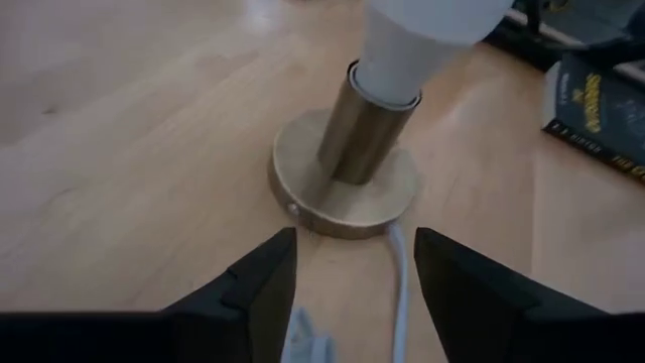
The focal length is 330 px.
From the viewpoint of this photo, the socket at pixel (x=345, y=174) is 191 mm away.
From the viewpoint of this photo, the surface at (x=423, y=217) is 220 mm away.
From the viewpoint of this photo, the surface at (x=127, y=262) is 156 mm away.
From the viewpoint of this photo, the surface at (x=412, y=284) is 187 mm away.
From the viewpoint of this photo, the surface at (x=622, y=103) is 363 mm away.
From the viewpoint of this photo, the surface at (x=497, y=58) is 409 mm away.
